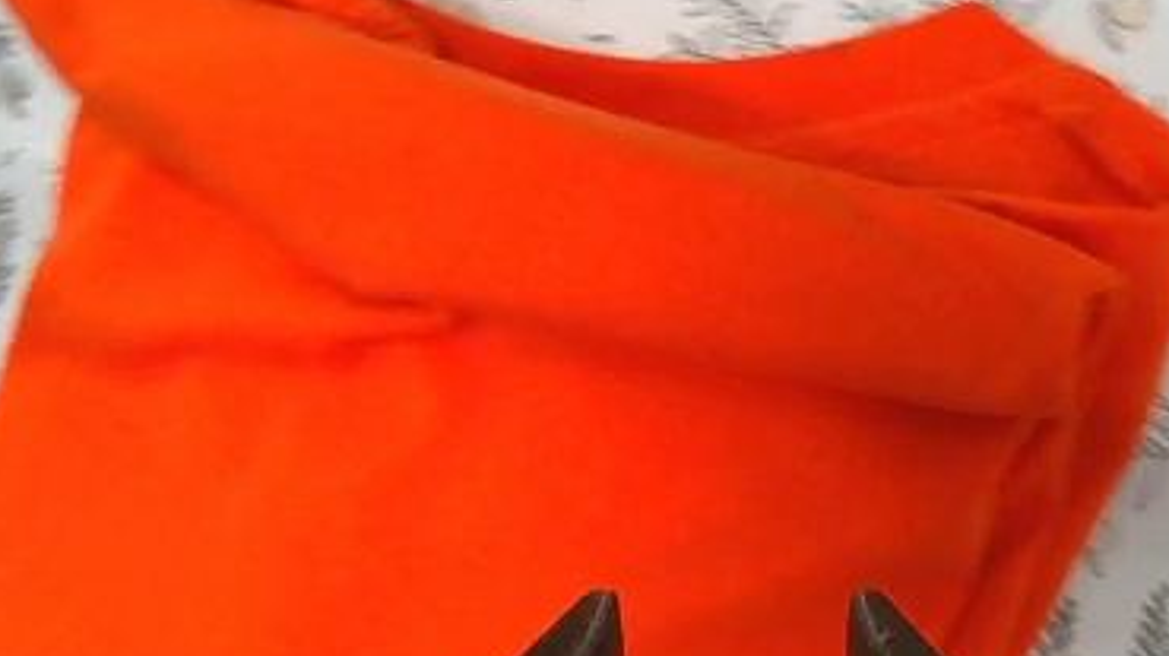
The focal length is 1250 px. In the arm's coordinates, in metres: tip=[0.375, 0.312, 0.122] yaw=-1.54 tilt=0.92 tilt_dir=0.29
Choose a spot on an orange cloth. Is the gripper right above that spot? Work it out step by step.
Orange cloth: pixel (435, 324)
Going straight down, the gripper lands at: (878, 567)
Gap right in the image ≈ -0.088 m
Gap up in the image ≈ 0.046 m
Image right, in the arm's axes = (cos(yaw), sin(yaw)) = (cos(-1.54), sin(-1.54)) = (0.031, -1.000)
Image up, in the arm's axes = (-sin(yaw), cos(yaw)) = (1.000, 0.031)
Move = gap right × image right + gap up × image up = -0.088 × (0.031, -1.000) + 0.046 × (1.000, 0.031) = (0.043, 0.089) m
New position = tip + move = (0.375, 0.312) + (0.043, 0.089) = (0.418, 0.401) m
Distance to move = √(0.043² + 0.089²) = 0.099 m
Lined up (within 0.02 m)? 0.099 ≥ 0.02, so no
